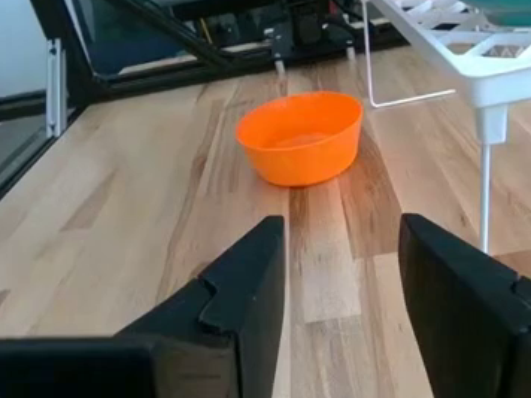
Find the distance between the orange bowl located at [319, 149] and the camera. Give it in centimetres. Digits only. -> 40.5
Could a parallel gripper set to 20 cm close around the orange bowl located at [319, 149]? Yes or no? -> yes
